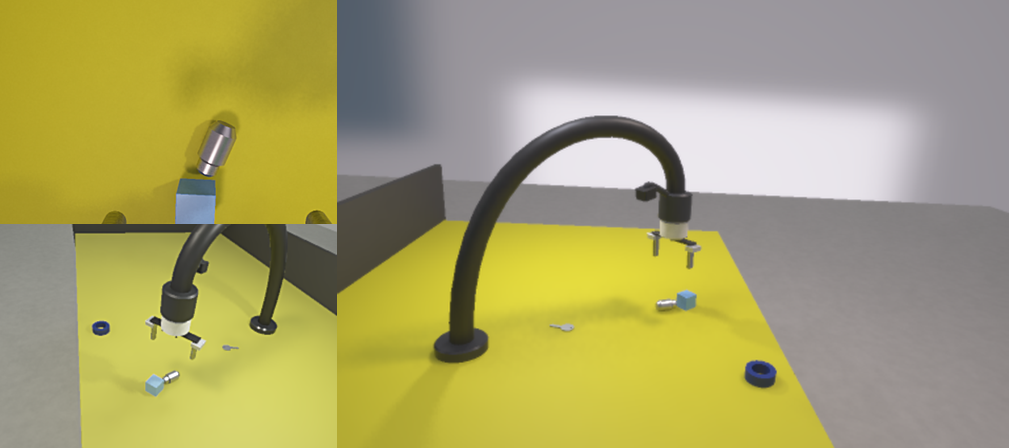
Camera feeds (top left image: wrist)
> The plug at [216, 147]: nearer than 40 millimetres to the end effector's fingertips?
No.
